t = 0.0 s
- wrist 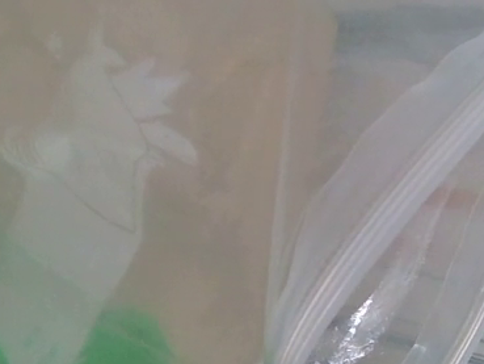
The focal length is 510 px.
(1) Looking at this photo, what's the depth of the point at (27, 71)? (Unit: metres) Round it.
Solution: From the lens, the point at (27, 71) is about 0.39 metres away.
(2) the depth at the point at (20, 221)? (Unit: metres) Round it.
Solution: The estimated depth of the point at (20, 221) from the camera is 0.39 metres.
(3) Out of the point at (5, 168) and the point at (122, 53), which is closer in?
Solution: Checking the point at (5, 168) against the point at (122, 53), the one with less depth is the point at (5, 168).
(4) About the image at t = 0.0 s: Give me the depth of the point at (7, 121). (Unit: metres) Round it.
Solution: The point at (7, 121) appears at a camera distance of 0.38 metres.
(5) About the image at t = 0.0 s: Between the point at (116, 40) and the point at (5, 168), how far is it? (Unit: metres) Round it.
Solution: The distance of the point at (5, 168) from the point at (116, 40) is about 0.14 metres.
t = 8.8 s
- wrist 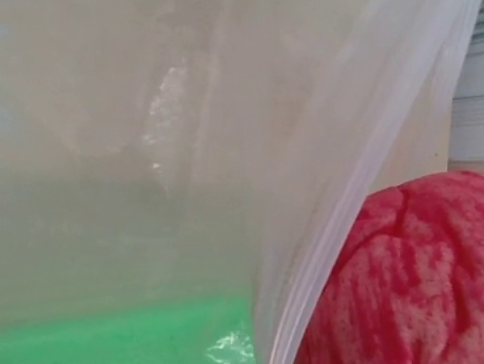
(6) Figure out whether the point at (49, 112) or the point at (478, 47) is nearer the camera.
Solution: Looking at the point at (478, 47) and the point at (49, 112), what sits nearer the lens is the point at (49, 112).
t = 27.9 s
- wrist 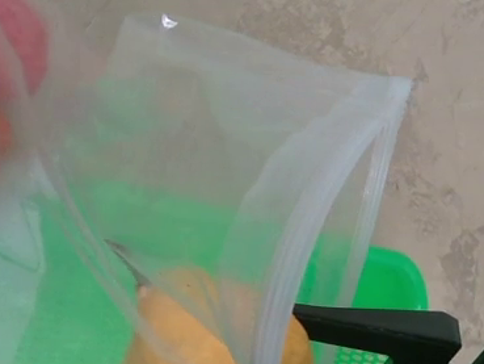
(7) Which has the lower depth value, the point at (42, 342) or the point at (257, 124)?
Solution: Between the point at (42, 342) and the point at (257, 124), the one closer to the camera is the point at (42, 342).
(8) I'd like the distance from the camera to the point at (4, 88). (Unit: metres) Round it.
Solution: From the viewpoint of this photo, the point at (4, 88) is 0.33 metres away.
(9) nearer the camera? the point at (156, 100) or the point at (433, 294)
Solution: Between the point at (433, 294) and the point at (156, 100), the nearer to the camera turns out to be the point at (156, 100).
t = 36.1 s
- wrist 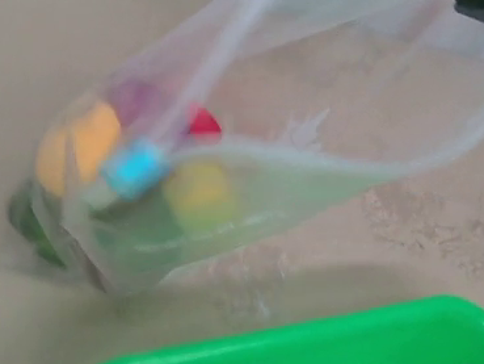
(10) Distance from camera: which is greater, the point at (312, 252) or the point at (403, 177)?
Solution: Of the point at (312, 252) and the point at (403, 177), the one farther from the camera is the point at (403, 177).
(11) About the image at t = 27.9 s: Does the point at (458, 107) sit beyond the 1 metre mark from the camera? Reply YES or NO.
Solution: NO.
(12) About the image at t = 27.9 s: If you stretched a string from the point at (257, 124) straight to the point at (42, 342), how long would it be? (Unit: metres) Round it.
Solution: A string stretched from the point at (257, 124) to the point at (42, 342) would measure 0.23 metres.
